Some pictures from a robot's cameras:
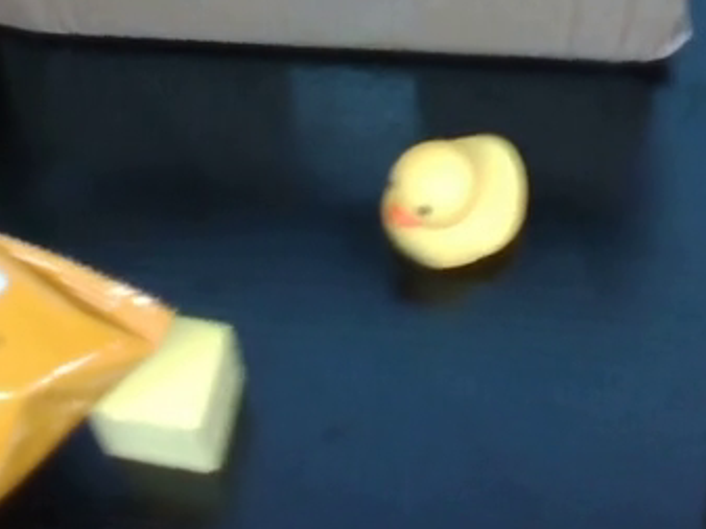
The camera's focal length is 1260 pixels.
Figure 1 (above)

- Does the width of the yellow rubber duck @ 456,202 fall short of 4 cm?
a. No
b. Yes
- a
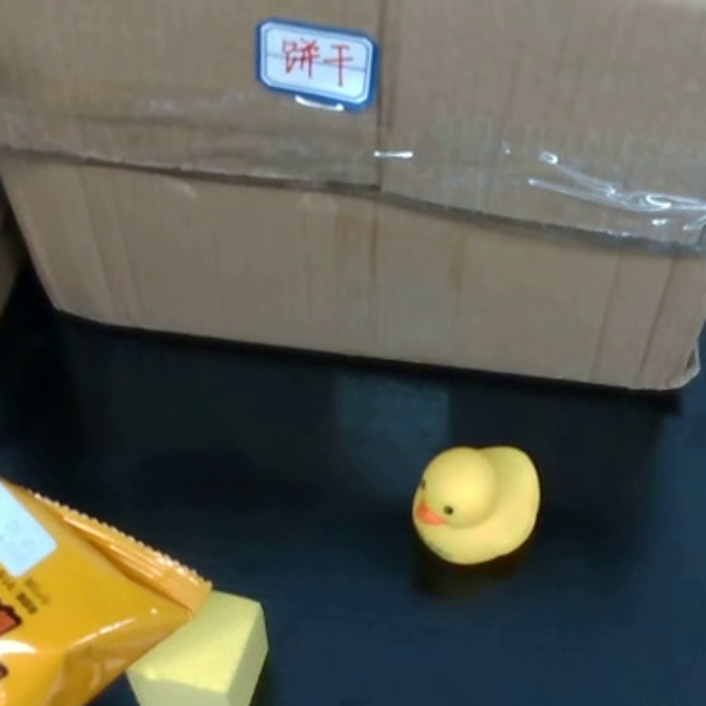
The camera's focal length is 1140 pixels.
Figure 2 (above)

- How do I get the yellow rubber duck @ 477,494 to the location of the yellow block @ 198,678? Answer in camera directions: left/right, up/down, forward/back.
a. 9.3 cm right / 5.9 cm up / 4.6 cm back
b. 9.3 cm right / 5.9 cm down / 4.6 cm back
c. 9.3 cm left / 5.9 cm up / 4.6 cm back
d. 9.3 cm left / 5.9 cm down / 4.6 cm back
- d
